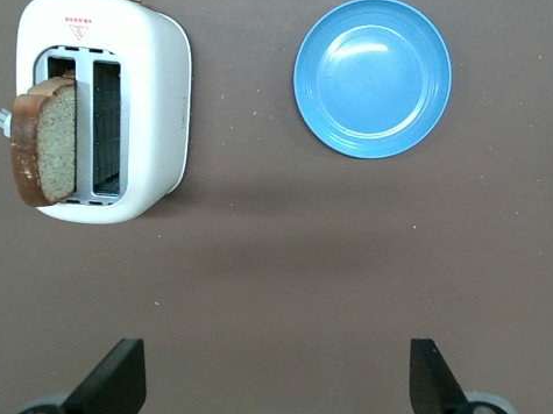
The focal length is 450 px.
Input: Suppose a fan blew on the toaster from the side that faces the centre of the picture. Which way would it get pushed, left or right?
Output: left
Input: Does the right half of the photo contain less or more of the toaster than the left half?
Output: less
